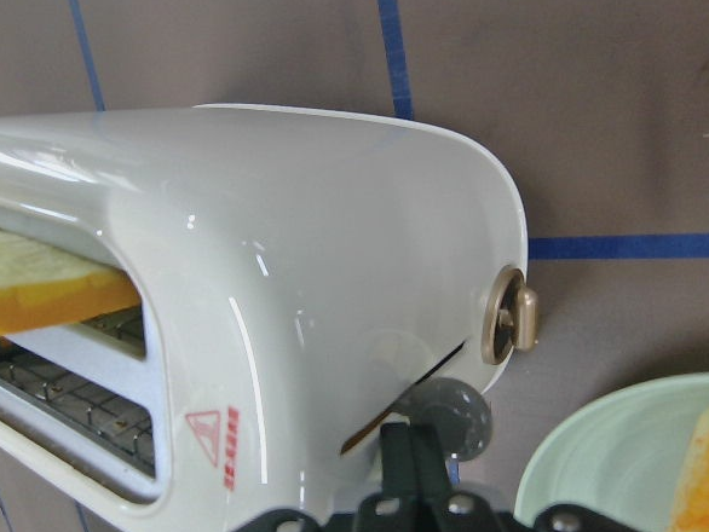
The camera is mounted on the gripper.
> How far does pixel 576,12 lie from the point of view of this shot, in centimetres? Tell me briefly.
Pixel 576,12 sits 21.0 centimetres from the camera.
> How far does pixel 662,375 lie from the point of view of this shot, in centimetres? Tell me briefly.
Pixel 662,375 sits 23.3 centimetres from the camera.
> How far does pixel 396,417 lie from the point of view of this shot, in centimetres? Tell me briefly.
Pixel 396,417 sits 15.6 centimetres from the camera.
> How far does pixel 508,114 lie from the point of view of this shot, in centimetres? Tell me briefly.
Pixel 508,114 sits 23.7 centimetres from the camera.
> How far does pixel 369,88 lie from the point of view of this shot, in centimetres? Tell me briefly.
Pixel 369,88 sits 27.2 centimetres from the camera.
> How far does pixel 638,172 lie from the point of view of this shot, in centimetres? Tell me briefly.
Pixel 638,172 sits 21.5 centimetres from the camera.
